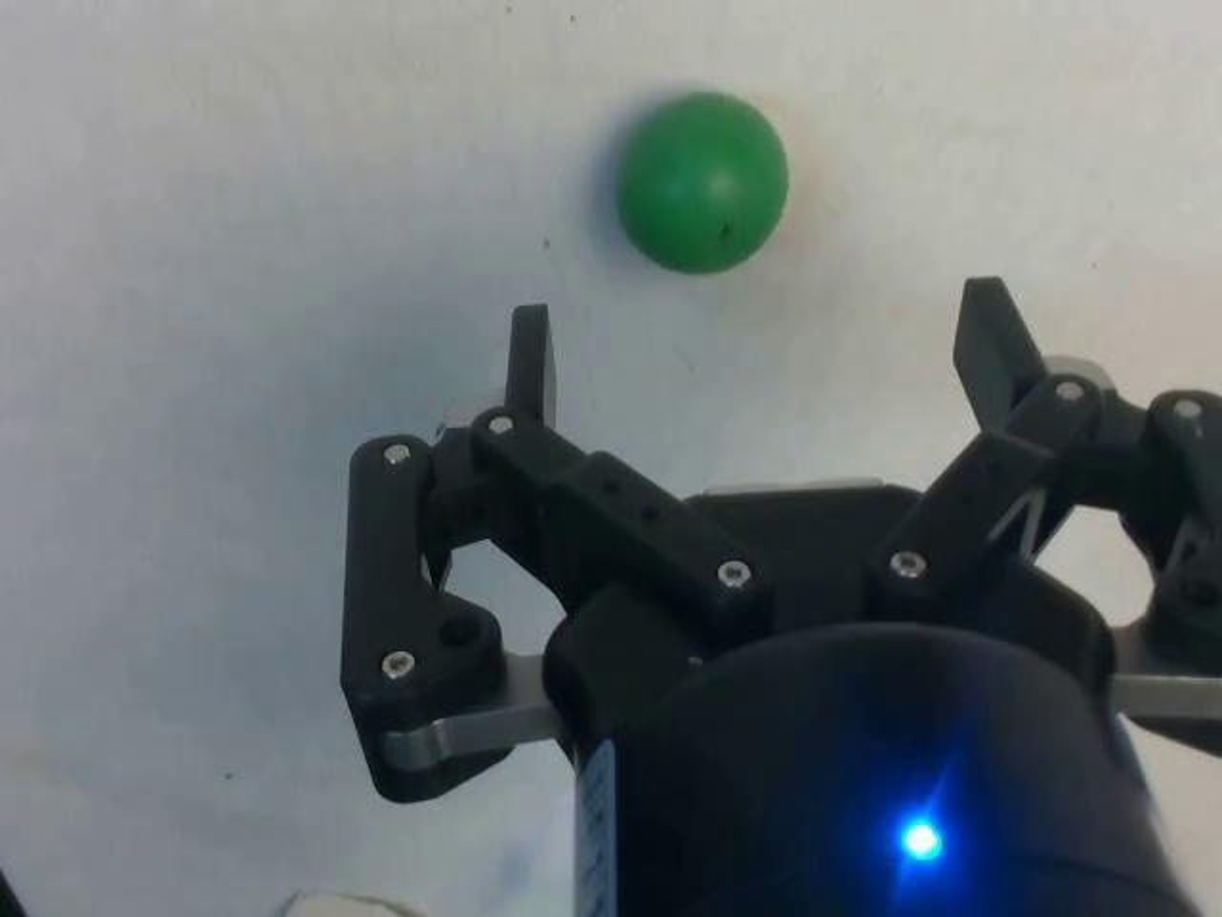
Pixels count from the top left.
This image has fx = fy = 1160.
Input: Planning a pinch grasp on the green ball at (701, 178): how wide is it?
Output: ~4.3 centimetres
